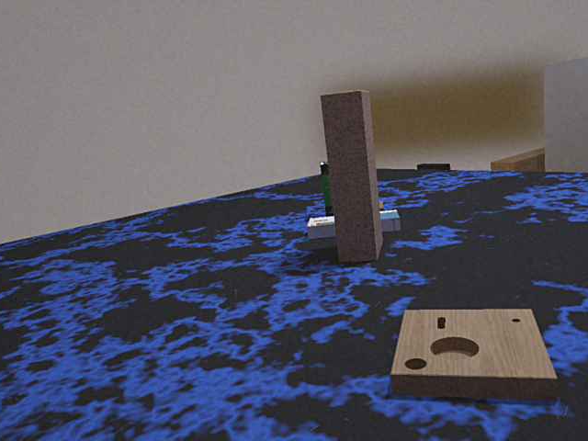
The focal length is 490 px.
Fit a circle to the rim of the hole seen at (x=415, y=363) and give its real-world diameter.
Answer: Approx. 0.013 m
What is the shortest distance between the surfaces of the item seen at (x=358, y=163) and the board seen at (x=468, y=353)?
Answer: Approx. 0.167 m
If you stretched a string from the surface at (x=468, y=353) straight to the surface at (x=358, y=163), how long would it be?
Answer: Approx. 0.253 m
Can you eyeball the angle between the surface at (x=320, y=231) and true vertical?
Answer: Approx. 0 degrees
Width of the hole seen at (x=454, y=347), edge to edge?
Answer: Approx. 0.030 m
